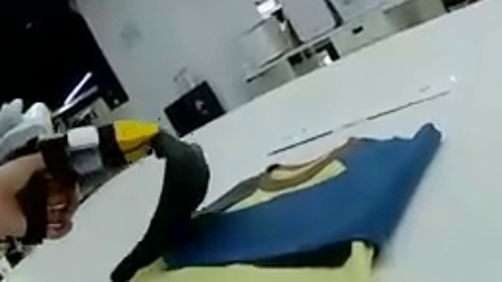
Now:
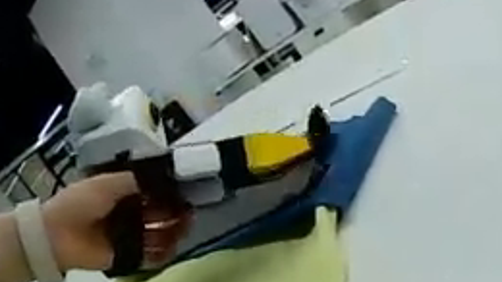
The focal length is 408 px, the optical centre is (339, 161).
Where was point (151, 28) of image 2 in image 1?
[189, 7]
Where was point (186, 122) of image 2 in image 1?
[215, 106]
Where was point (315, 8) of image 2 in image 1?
[356, 6]
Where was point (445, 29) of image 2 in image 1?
[493, 54]
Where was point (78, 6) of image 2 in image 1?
out of view
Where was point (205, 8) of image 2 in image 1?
out of view
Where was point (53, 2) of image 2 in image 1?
out of view
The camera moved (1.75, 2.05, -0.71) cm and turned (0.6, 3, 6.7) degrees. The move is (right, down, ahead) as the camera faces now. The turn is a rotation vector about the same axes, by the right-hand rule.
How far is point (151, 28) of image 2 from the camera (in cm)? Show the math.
Same point in image 1: (189, 7)
Lens distortion: too large to triangulate
Depth by eye ≈ 275.4 cm
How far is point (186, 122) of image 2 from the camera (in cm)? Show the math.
Same point in image 1: (215, 106)
Lens distortion: too large to triangulate
Depth by eye ≈ 281.0 cm
